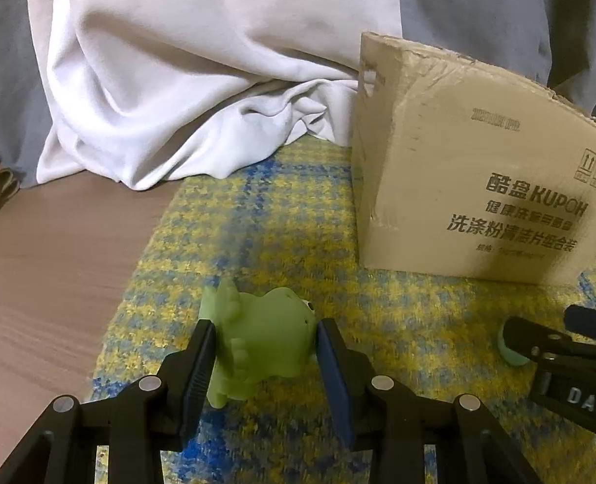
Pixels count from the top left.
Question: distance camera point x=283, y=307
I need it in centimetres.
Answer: 11.8 centimetres

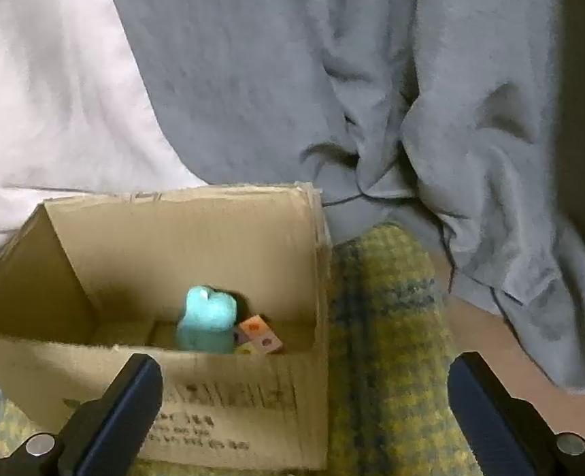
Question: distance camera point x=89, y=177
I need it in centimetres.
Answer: 38.1 centimetres

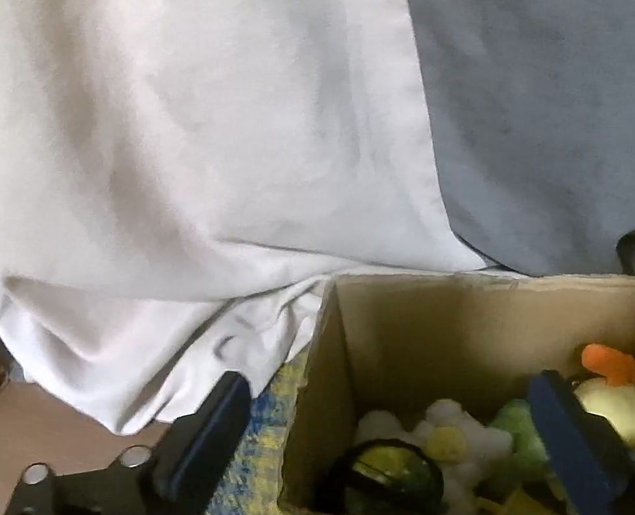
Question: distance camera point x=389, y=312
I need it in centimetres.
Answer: 24.6 centimetres

